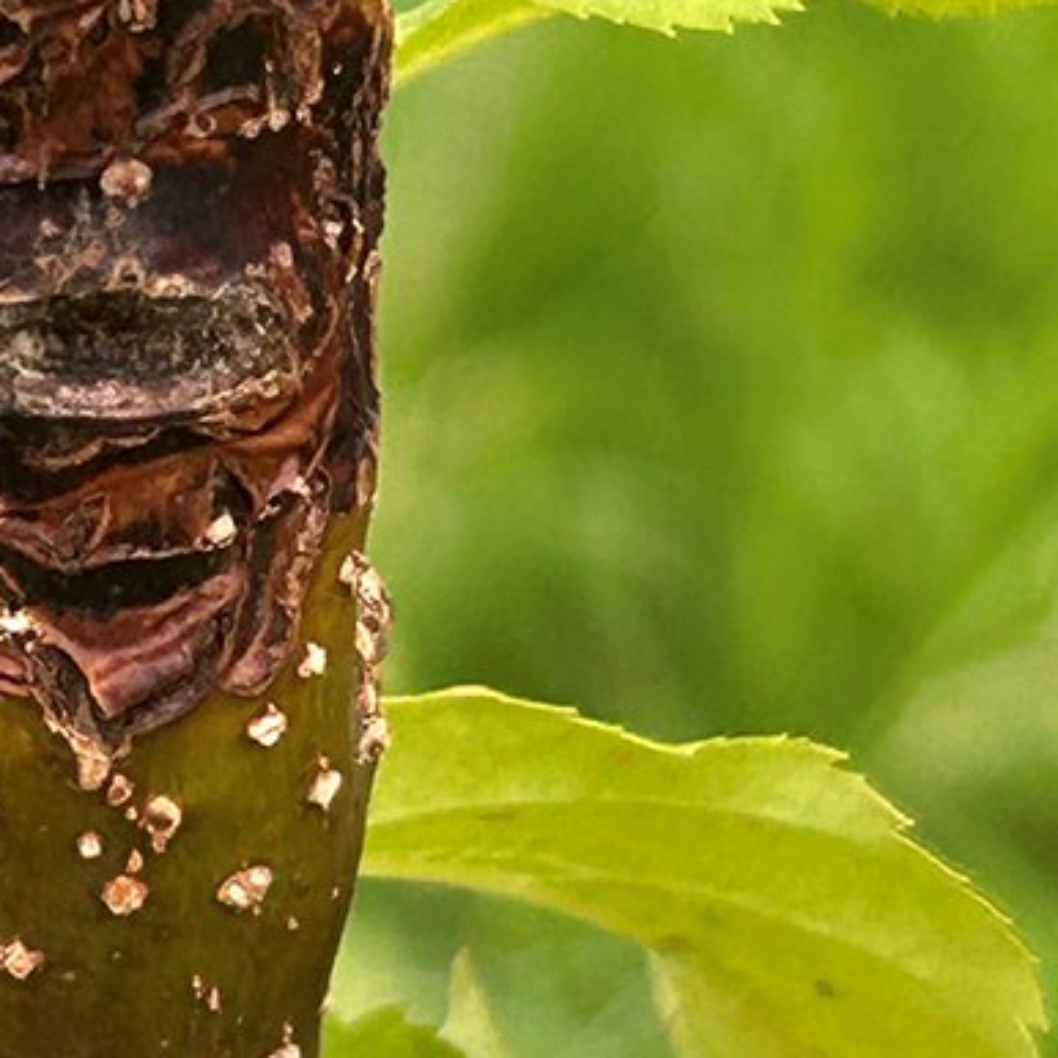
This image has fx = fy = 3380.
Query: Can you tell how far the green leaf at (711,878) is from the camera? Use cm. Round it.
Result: The distance from the camera to the green leaf at (711,878) is 15 cm.
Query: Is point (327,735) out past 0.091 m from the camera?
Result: yep
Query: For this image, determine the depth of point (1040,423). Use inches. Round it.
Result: The distance between the lens and point (1040,423) is 8 in.
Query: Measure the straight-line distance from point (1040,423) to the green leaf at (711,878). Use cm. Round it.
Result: Going straight from point (1040,423) to the green leaf at (711,878) covers 7 cm.
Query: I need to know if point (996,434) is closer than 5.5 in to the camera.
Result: nope
